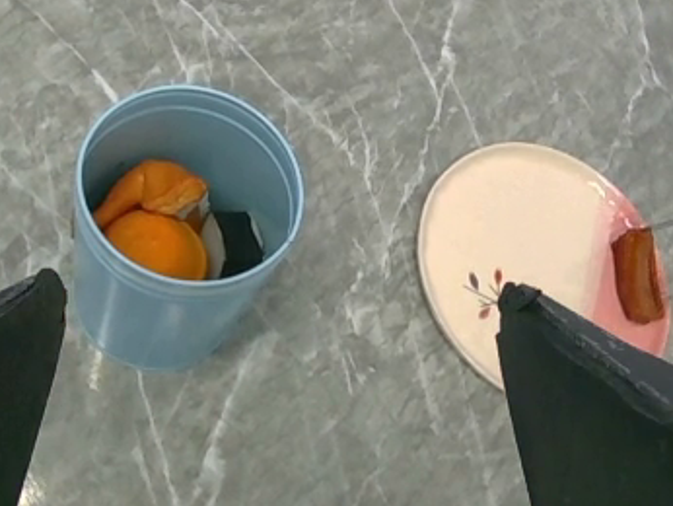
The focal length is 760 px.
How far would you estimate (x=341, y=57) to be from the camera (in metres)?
0.603

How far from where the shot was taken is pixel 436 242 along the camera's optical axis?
55.6 centimetres

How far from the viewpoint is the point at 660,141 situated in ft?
2.231

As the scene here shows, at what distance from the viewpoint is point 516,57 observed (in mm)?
664

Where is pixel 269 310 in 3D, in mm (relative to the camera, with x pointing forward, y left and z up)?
(505, 45, -37)

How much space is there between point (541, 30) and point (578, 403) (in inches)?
25.17

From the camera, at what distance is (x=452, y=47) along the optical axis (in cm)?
64.4

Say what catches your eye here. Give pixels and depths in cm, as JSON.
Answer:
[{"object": "light-blue lunch box", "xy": [189, 228], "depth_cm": 40.6}, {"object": "brown sausage", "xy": [640, 275], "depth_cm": 58.7}, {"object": "pink plate", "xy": [516, 232], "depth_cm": 58.2}]

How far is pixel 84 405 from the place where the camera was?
0.447 metres

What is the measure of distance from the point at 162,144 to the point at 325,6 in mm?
267

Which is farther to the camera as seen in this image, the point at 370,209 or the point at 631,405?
the point at 370,209

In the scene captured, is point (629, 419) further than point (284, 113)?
No

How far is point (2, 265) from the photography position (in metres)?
0.461

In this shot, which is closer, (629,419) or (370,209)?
(629,419)

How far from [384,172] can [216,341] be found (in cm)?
19.3

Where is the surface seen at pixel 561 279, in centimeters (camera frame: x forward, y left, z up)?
(57.9, -16.8, -1.9)

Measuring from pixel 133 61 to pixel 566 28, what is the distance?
1.308 ft

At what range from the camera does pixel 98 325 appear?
1.428 feet
